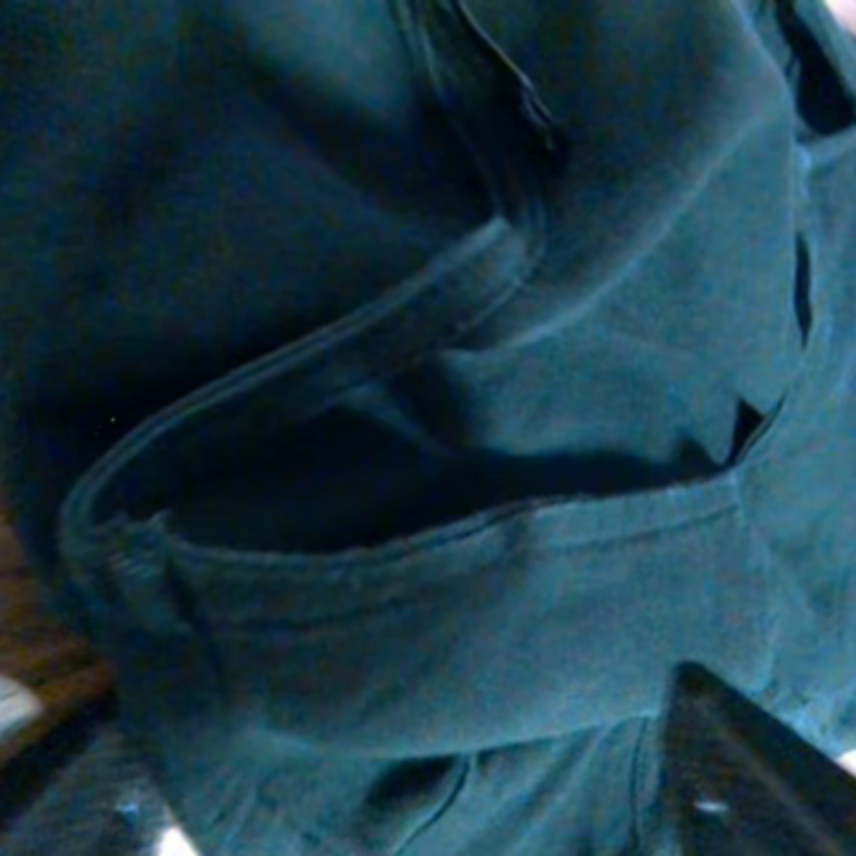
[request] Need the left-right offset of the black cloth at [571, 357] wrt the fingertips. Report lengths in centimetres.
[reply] right 2.6
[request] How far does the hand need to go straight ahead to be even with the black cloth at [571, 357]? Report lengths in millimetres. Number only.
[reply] 41
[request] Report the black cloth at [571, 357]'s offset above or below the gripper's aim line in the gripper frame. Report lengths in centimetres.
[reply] up 3.0
